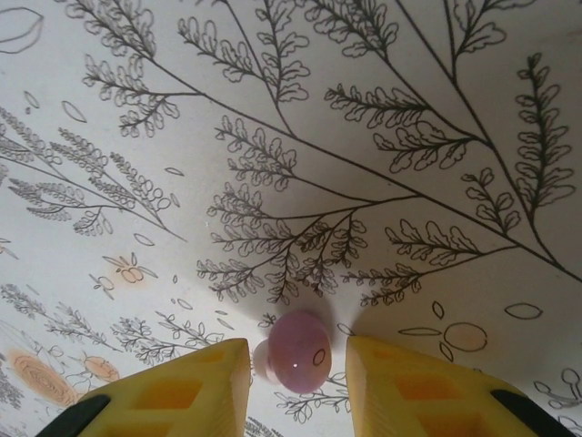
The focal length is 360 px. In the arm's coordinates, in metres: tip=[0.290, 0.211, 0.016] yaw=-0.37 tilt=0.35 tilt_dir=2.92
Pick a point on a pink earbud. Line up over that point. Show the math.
Pink earbud: pixel (299, 363)
Going straight down, the gripper lands at: (298, 353)
Offset right in the image ≈ 0.003 m
Offset up in the image ≈ 0.006 m (measured parallel to the ground, though from here the point appears below the landing spot)
Image right, in the arm's axes = (cos(yaw), sin(yaw)) = (cos(-0.37), sin(-0.37)) = (0.932, -0.362)
Image up, in the arm's axes = (-sin(yaw), cos(yaw)) = (0.362, 0.932)
Move = offset right · image right + offset up · image up = 0.003 · (0.932, -0.362) + 0.006 · (0.362, 0.932) = (0.005, 0.005) m
New position = tip + move = (0.290, 0.211) + (0.005, 0.005) = (0.295, 0.216) m
Distance to move = √(0.005² + 0.005²) = 0.007 m
Lined up already (within 0.02 m)? 0.007 < 0.02, so yes
